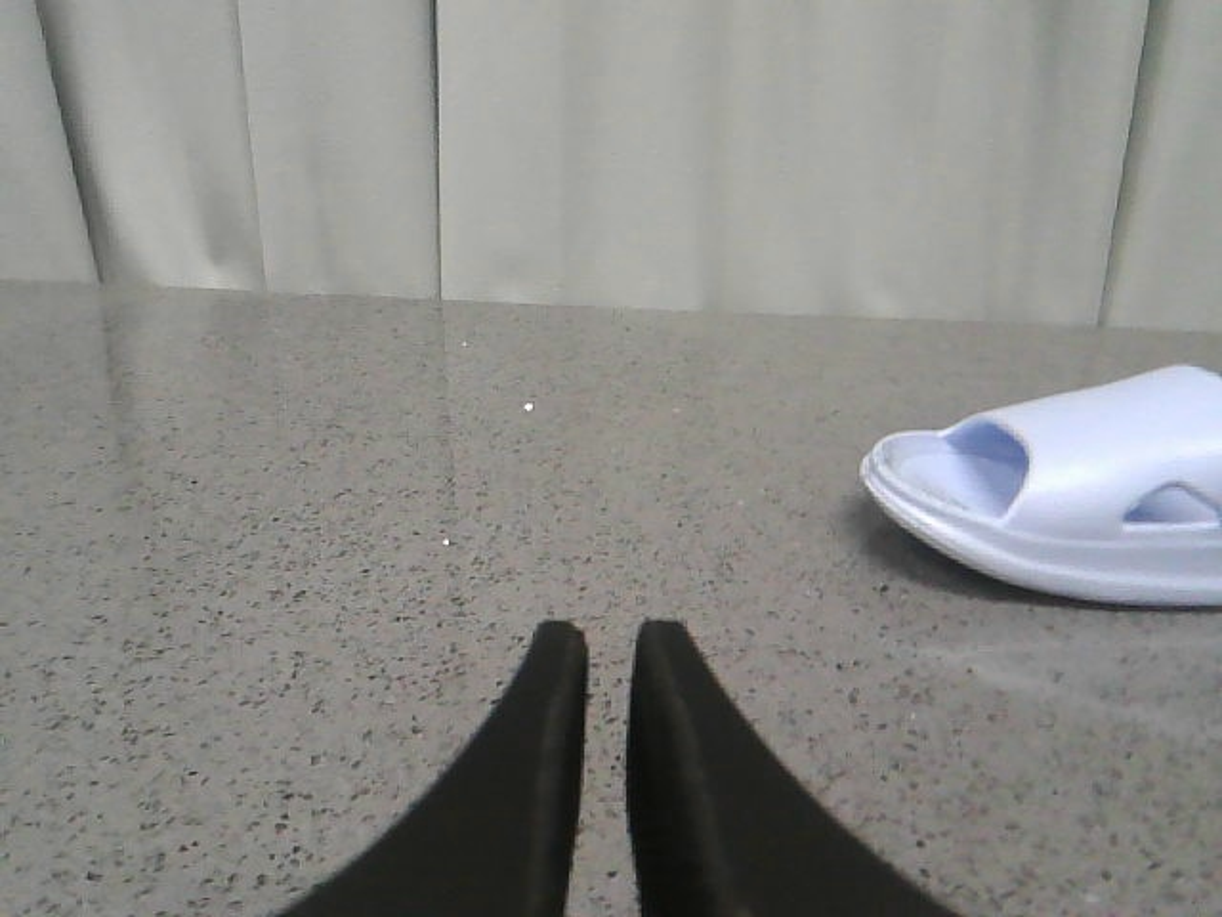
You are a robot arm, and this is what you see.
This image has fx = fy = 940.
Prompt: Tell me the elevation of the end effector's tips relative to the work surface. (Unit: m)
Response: 0.093

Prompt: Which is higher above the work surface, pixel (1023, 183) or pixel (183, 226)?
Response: pixel (1023, 183)

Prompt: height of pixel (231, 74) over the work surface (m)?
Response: 0.139

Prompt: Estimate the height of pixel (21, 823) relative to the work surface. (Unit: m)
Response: 0.000

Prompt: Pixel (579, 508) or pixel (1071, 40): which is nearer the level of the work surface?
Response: pixel (579, 508)

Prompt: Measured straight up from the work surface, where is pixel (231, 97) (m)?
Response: 0.125

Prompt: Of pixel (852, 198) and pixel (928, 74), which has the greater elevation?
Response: pixel (928, 74)

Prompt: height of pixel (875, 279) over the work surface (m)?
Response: 0.025

